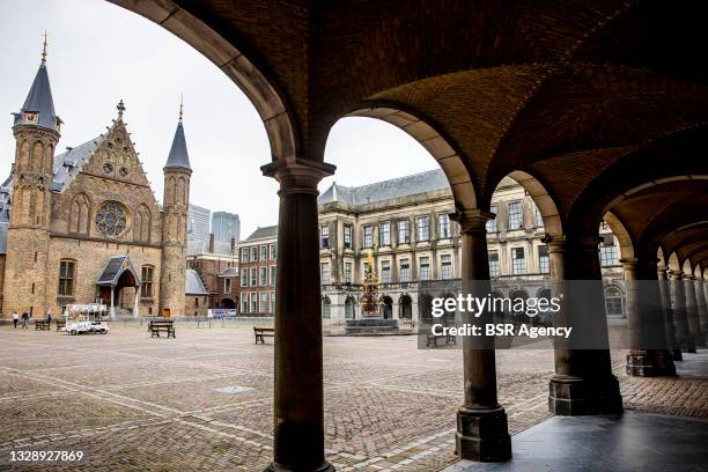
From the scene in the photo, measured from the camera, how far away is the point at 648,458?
543cm

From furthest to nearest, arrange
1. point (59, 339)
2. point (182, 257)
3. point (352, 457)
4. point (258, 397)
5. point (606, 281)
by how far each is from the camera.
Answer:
1. point (182, 257)
2. point (606, 281)
3. point (59, 339)
4. point (258, 397)
5. point (352, 457)

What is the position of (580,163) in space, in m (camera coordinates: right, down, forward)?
(3.83, -1.22, 8.05)

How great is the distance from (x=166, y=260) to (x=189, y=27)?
42.2m

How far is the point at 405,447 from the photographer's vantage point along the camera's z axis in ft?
19.2

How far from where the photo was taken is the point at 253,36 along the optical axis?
13.5 ft

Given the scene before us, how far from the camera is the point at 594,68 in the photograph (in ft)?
17.4

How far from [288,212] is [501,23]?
9.08 feet

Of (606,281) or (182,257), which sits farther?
(182,257)

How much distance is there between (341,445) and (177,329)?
1224 inches

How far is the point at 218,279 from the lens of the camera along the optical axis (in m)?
71.2

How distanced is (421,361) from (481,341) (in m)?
9.12

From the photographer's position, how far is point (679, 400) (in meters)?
8.54

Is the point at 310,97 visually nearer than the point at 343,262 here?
Yes

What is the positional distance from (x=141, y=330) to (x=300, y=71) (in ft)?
104

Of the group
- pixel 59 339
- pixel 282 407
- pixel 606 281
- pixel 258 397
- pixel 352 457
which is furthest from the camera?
pixel 606 281

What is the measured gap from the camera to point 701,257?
2255 centimetres

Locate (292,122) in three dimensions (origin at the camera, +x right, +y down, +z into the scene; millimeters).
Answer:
(-575, -1058, 4418)

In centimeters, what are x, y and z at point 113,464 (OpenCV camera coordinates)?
(-258, 246, 512)

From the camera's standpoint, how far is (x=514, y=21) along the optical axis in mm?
4613

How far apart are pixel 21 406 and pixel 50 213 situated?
33012 mm

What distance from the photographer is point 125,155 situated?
1626 inches
